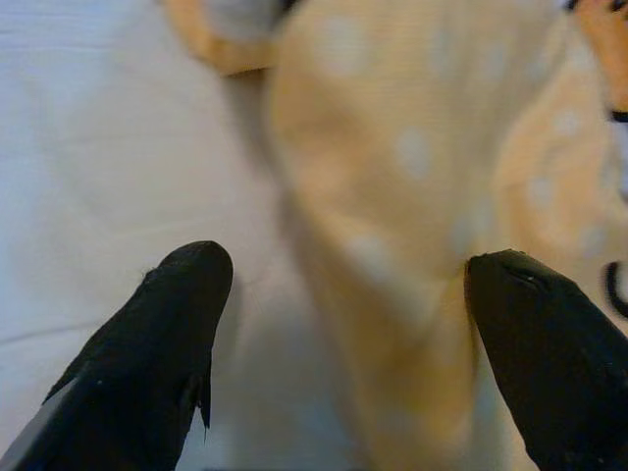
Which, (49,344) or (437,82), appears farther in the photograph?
(49,344)

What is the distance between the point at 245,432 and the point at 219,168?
0.085 metres

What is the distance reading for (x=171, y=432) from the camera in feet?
0.219

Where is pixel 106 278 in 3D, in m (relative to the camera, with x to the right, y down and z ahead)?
(-0.062, 0.012, 0.116)

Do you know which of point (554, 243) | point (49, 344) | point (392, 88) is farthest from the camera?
point (554, 243)

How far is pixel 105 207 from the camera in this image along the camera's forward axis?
0.125 meters

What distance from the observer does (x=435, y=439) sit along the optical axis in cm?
9.4

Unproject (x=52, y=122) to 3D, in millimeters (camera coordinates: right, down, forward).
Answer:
(-89, -38, 133)

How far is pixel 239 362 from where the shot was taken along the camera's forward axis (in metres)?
0.114

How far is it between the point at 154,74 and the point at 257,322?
0.336 feet

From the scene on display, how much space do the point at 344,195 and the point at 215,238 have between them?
63 mm

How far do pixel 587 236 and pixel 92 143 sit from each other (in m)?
0.168

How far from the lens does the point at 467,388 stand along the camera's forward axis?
0.093m

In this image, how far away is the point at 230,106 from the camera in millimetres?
152

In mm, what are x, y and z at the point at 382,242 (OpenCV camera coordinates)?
(13, 1, 81)

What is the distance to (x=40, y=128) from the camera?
131mm

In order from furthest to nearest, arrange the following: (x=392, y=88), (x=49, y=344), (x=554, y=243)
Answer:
(x=554, y=243) → (x=49, y=344) → (x=392, y=88)

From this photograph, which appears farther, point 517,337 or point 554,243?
point 554,243

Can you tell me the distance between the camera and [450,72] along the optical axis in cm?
8.9

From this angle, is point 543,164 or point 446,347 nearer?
point 446,347

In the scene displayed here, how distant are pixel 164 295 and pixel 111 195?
0.235ft

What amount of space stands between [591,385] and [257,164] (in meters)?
0.116

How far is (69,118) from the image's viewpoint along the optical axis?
0.443ft
